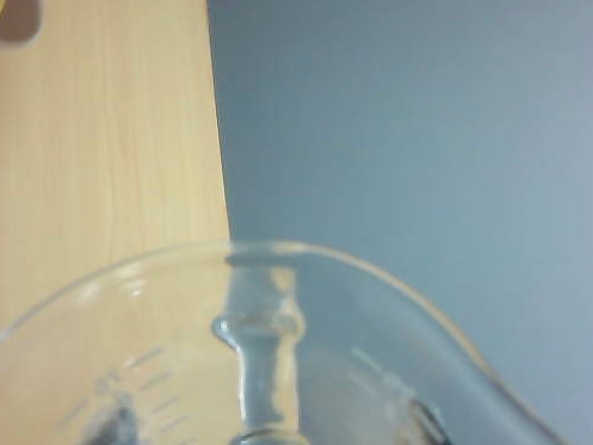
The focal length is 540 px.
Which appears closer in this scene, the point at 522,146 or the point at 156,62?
the point at 156,62

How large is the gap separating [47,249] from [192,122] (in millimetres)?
283

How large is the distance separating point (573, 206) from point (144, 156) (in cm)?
59.1

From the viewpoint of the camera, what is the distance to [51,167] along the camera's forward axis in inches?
16.62

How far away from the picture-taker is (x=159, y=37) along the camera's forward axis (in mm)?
605

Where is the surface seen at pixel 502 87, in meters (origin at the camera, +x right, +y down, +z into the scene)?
(0.316, -0.206, 0.814)

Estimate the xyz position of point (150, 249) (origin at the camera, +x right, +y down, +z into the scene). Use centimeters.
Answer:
(-13.7, 2.6, 52.1)

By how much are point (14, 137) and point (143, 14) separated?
252 millimetres

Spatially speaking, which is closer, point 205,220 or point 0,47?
point 0,47

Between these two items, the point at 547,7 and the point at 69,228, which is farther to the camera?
the point at 547,7

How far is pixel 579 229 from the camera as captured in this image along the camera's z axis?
758 mm

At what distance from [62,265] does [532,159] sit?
65.4cm

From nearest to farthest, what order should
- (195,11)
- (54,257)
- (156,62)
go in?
(54,257) < (156,62) < (195,11)

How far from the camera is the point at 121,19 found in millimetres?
543

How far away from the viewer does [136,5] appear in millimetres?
573

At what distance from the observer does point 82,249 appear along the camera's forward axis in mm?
437

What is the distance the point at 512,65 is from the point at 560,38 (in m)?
0.076

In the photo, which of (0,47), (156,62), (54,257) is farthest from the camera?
(156,62)

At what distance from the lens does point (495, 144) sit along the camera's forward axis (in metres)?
0.807

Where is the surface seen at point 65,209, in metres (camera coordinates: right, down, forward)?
(-0.178, -0.010, 0.427)

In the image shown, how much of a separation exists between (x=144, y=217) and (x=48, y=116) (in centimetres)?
13.0

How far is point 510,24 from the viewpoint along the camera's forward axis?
2.695 feet

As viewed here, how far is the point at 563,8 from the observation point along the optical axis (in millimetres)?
797
